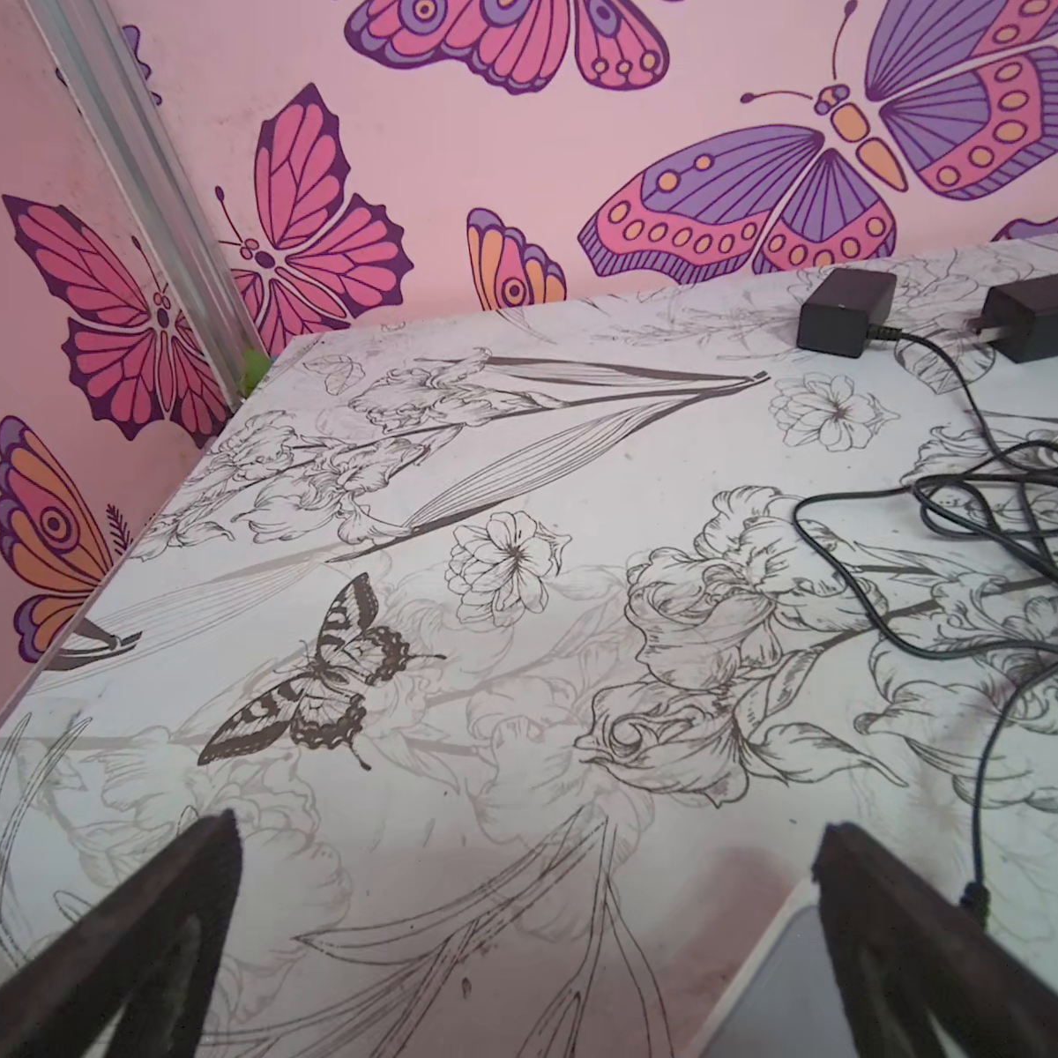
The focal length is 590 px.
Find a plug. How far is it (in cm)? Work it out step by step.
Position in the image: (847, 302)
Edge pixels: (837, 354), (852, 269)
Span in the image = √((852 − 837)² + (354 − 269)²) = 86 px
Actual span ≈ 5.0 cm
Distance from the camera = focal length × actual span ÷ span in the image = 590 × 5.0 ÷ 86 = 34.3 cm
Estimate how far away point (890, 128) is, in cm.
37.7
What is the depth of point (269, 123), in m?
0.41
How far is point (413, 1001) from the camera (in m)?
0.15
